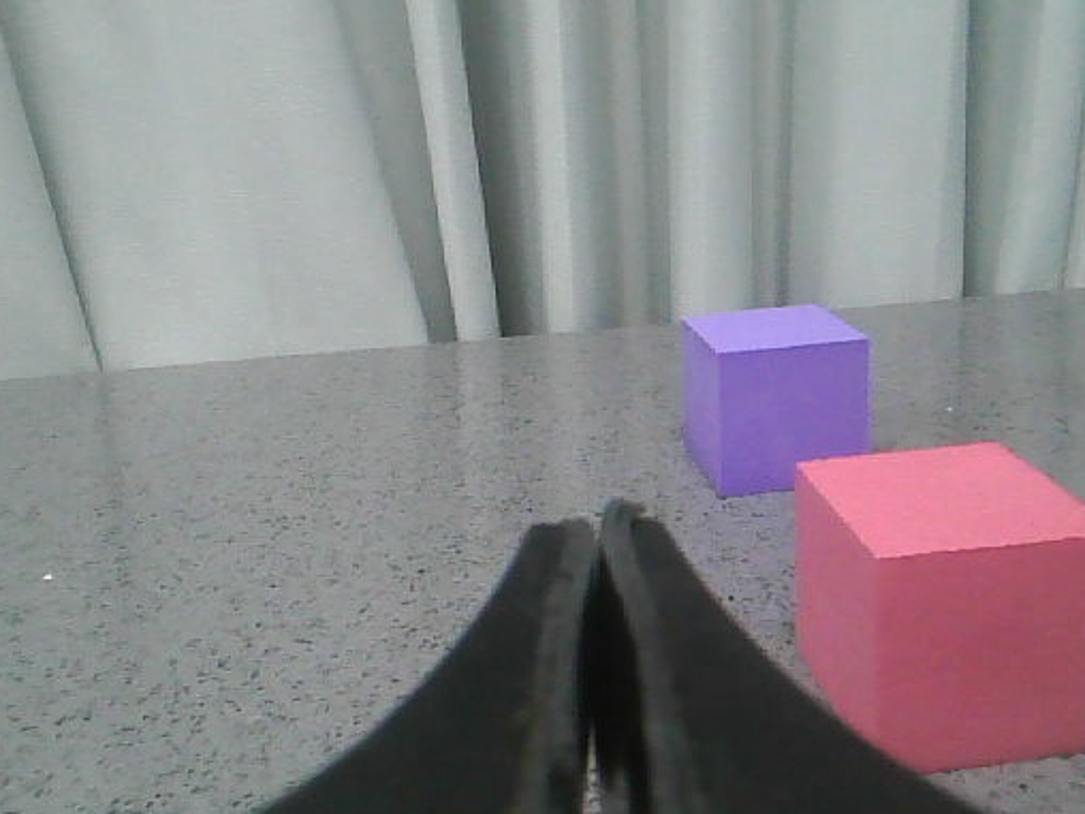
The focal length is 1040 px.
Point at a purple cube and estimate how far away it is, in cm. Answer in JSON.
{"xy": [776, 377], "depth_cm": 40.0}
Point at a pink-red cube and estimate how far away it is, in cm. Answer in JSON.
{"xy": [957, 575], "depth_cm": 23.9}
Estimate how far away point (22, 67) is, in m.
0.599
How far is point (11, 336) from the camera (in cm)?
62.8
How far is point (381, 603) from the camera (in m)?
0.346
